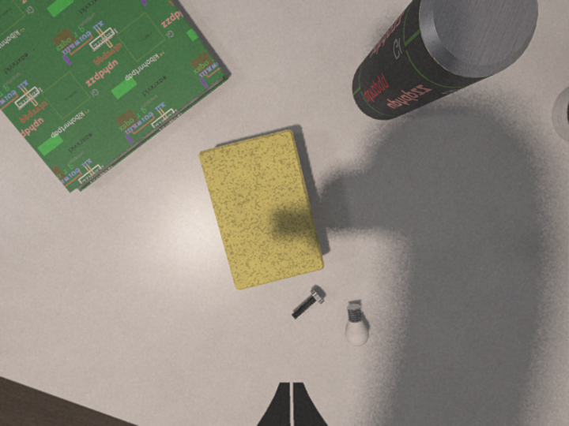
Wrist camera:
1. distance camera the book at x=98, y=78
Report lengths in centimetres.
~25.3cm
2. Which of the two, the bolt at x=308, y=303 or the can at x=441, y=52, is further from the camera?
the bolt
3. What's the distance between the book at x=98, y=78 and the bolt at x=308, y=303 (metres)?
~0.243m
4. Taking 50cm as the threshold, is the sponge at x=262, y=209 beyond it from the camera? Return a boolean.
false
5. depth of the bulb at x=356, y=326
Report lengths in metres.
~0.283m
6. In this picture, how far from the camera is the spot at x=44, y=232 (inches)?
~11.0in
